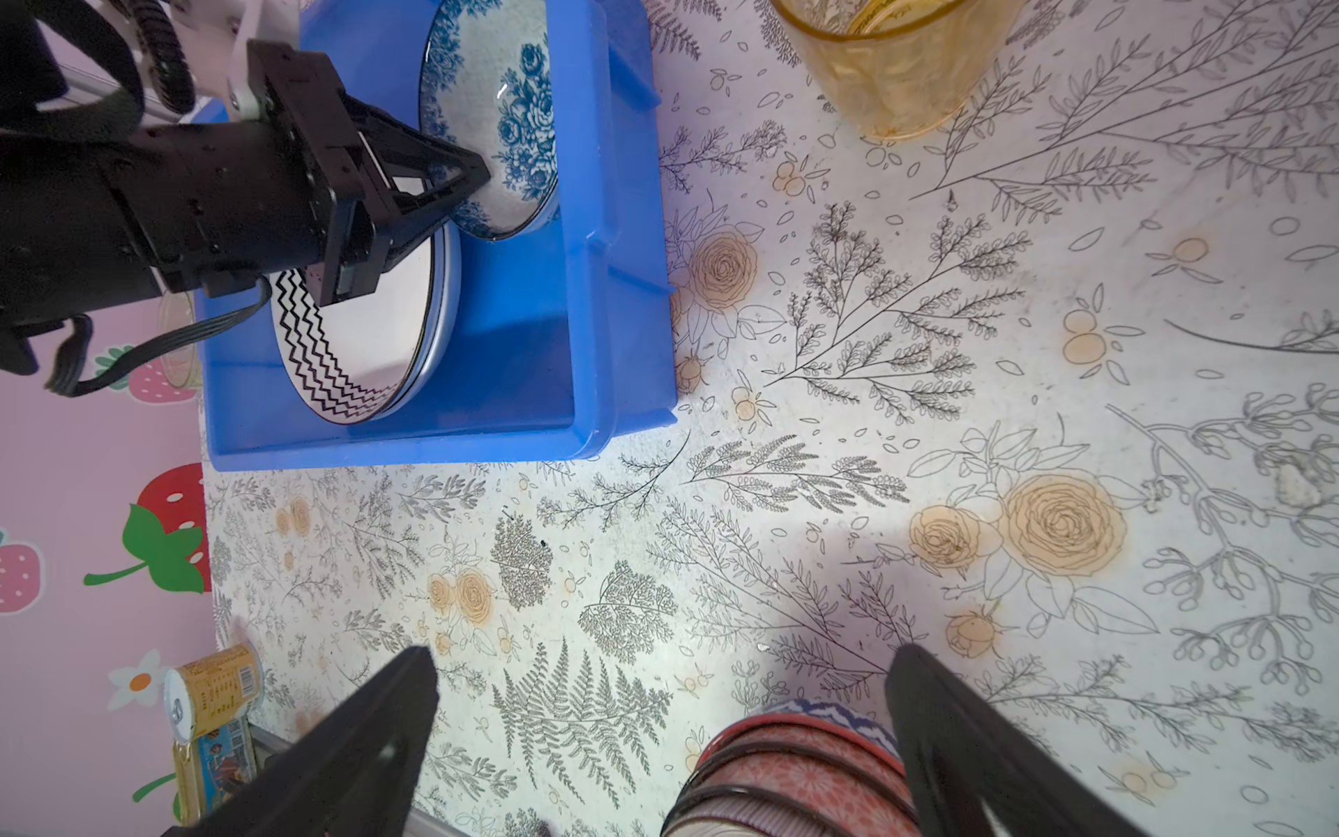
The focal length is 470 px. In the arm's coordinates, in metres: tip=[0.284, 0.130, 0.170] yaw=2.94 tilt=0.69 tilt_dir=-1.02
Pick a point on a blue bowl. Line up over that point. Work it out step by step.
Blue bowl: pixel (508, 109)
Where the gripper would land: (816, 520)
Gap right in the picture ≈ -0.166 m
Gap up in the picture ≈ 0.220 m
Picture right, in the arm's axes = (cos(yaw), sin(yaw)) = (cos(2.94), sin(2.94)) = (-0.980, 0.200)
Picture up, in the arm's axes = (-sin(yaw), cos(yaw)) = (-0.200, -0.980)
Move = gap right * picture right + gap up * picture up = -0.166 * (-0.980, 0.200) + 0.220 * (-0.200, -0.980) = (0.119, -0.249) m
Goal = tip + move = (0.284, 0.130) + (0.119, -0.249) = (0.403, -0.119) m
Length of the move = sqrt(0.119^2 + (-0.249)^2) = 0.276 m
Lined up to begin with (within 0.02 m)? 0.276 >= 0.02, so no
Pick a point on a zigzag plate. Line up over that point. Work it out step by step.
Zigzag plate: pixel (340, 363)
Where the gripper would land: (816, 520)
Gap right in the picture ≈ -0.361 m
Gap up in the picture ≈ 0.089 m
Picture right, in the arm's axes = (cos(yaw), sin(yaw)) = (cos(2.94), sin(2.94)) = (-0.980, 0.200)
Picture up, in the arm's axes = (-sin(yaw), cos(yaw)) = (-0.200, -0.980)
Move = gap right * picture right + gap up * picture up = -0.361 * (-0.980, 0.200) + 0.089 * (-0.200, -0.980) = (0.336, -0.159) m
Goal = tip + move = (0.284, 0.130) + (0.336, -0.159) = (0.620, -0.029) m
Length of the move = sqrt(0.336^2 + (-0.159)^2) = 0.372 m
Lined up to begin with (within 0.02 m)? 0.372 >= 0.02, so no
